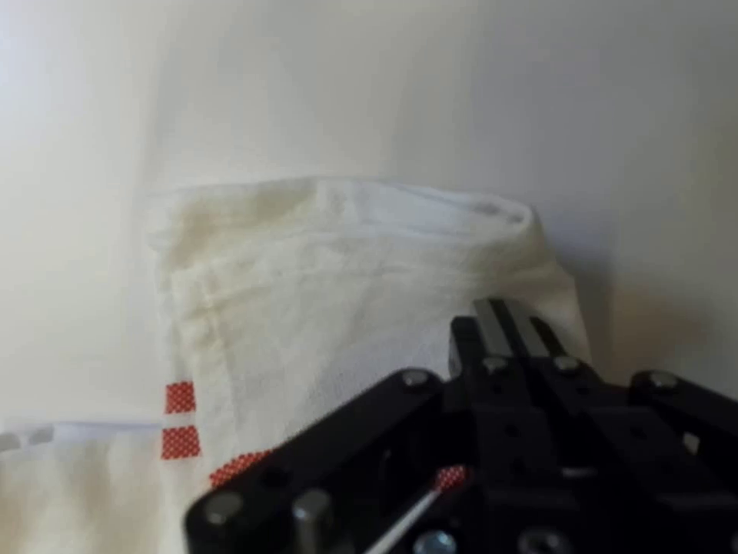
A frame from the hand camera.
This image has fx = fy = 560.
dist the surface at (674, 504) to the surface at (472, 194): 4.6 in
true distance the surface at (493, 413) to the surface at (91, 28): 7.2 in
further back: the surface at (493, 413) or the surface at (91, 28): the surface at (91, 28)
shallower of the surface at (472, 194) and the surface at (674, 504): the surface at (674, 504)
